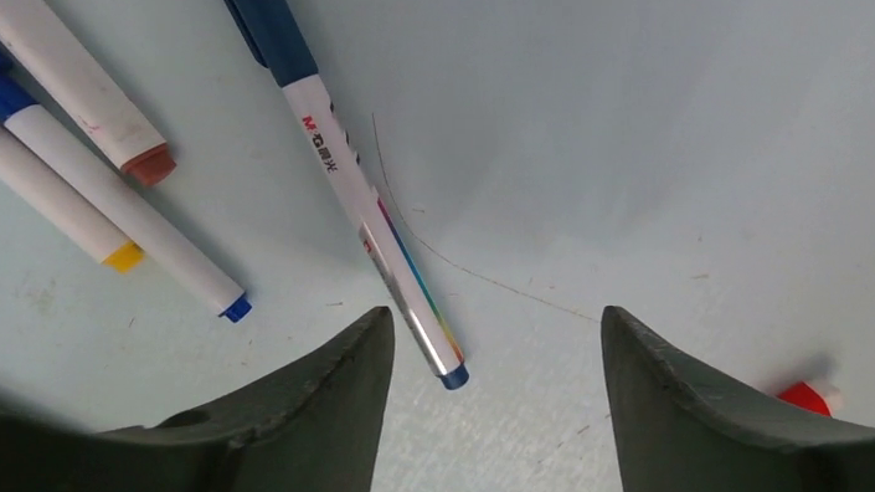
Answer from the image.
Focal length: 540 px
the dark blue cap at (269, 21) lateral offset (centimeters) = 5.4 to the left
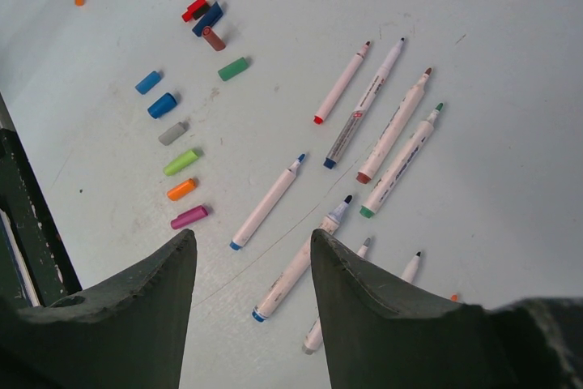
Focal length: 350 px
the white plastic markers lateral offset (centimeters) = 11.7 to the right
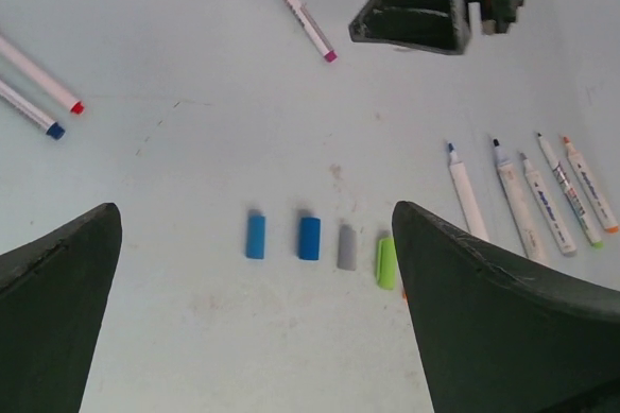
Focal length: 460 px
the red pen at (13, 54) lateral offset (centimeters) = 15.9 to the left
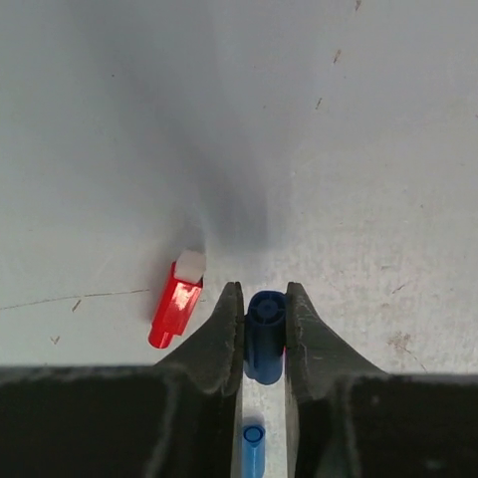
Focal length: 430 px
the red cap at (176, 299) lateral offset (centimeters) = 3.2 to the left
